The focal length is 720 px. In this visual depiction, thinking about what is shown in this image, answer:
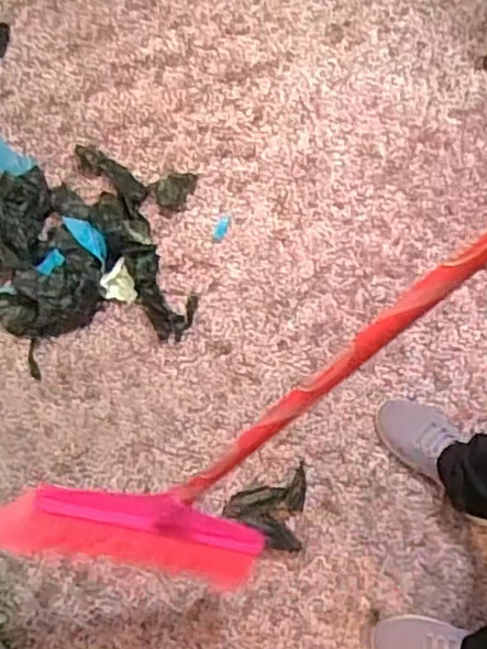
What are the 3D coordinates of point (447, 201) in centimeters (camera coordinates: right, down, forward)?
(35.0, -20.9, 124.9)

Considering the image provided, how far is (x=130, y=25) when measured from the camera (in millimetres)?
1352

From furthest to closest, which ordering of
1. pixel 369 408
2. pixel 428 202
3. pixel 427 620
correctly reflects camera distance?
1. pixel 428 202
2. pixel 369 408
3. pixel 427 620

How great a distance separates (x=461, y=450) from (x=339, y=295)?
12.45 inches

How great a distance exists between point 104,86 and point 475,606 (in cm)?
105.5

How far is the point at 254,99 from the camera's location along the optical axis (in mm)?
1312

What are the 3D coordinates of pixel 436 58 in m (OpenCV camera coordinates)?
(0.355, -0.487, 1.352)

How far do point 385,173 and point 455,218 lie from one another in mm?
146

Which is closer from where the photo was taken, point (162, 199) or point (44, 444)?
point (44, 444)

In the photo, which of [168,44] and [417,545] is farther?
[168,44]

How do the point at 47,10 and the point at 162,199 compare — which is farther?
the point at 47,10

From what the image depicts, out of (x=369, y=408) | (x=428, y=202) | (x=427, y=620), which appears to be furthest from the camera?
(x=428, y=202)

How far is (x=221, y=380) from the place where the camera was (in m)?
1.138

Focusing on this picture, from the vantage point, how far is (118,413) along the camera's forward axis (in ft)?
3.656

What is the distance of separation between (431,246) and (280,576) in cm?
59.3

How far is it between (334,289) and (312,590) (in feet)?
1.558

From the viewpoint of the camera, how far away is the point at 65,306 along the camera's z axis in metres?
1.130

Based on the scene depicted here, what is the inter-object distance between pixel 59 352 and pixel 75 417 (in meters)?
0.110

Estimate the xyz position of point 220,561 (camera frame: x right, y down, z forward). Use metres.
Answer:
(-0.027, 0.277, 0.828)

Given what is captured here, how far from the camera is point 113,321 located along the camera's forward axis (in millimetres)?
1159

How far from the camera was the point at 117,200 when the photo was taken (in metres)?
1.200

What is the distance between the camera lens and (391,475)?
1.093 m

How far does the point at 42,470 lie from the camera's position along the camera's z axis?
1080 millimetres
